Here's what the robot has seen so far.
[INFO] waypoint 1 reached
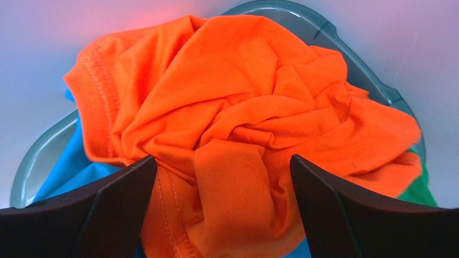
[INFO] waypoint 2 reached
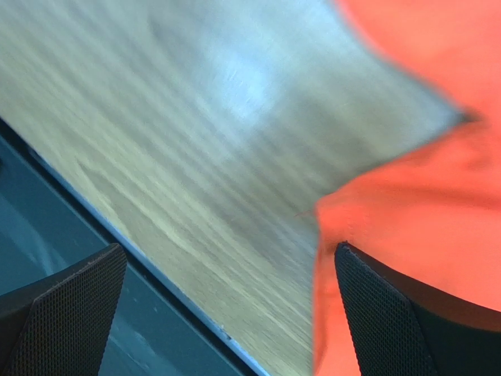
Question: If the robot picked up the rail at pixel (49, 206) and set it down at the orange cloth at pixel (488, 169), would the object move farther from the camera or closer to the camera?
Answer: closer

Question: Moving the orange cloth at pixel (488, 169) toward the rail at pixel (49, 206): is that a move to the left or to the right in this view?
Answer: left

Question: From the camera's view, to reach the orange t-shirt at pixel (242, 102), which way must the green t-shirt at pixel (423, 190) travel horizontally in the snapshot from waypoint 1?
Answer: left

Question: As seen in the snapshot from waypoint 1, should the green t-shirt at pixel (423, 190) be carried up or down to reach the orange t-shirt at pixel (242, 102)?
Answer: up

